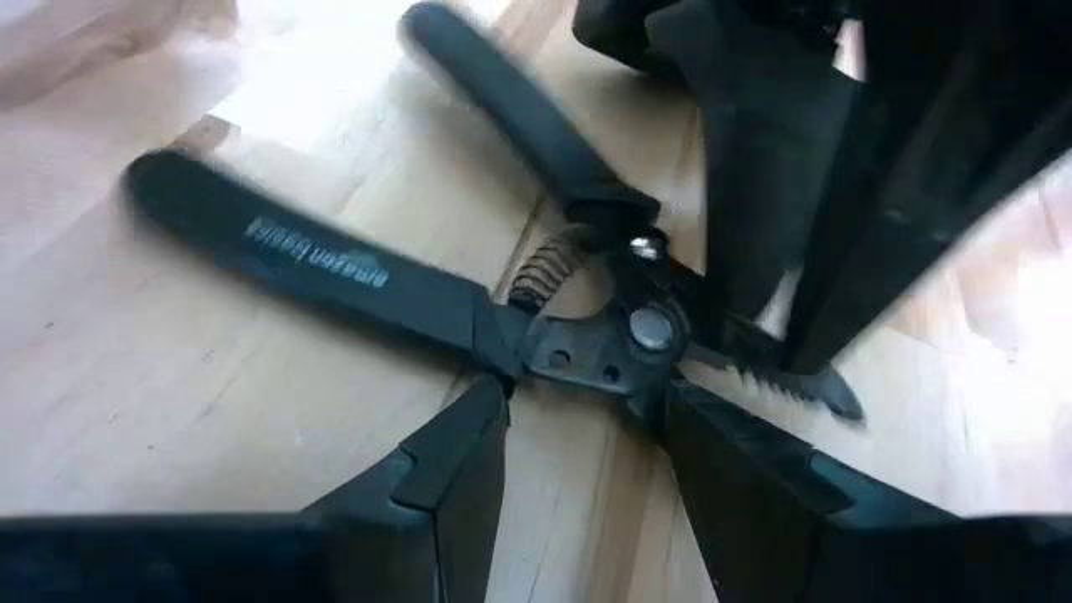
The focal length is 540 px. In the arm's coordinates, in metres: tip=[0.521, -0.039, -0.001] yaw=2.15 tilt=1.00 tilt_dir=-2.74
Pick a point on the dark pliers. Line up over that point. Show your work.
Dark pliers: at (570, 327)
Spot straight below the gripper: (591, 401)
Offset right in the image ≈ -0.006 m
Offset up in the image ≈ 0.012 m
Image right, in the arm's axes = (cos(yaw), sin(yaw)) = (cos(2.15), sin(2.15)) = (-0.547, 0.837)
Image up, in the arm's axes = (-sin(yaw), cos(yaw)) = (-0.837, -0.547)
Move = offset right × image right + offset up × image up = -0.006 × (-0.547, 0.837) + 0.012 × (-0.837, -0.547) = (-0.007, -0.012) m
Target = tip + move = (0.521, -0.039) + (-0.007, -0.012) = (0.514, -0.051) m
Length of the move = √((-0.007)² + (-0.012)²) = 0.014 m
Lined up before moving (within 0.02 m)? 0.014 < 0.02, so yes
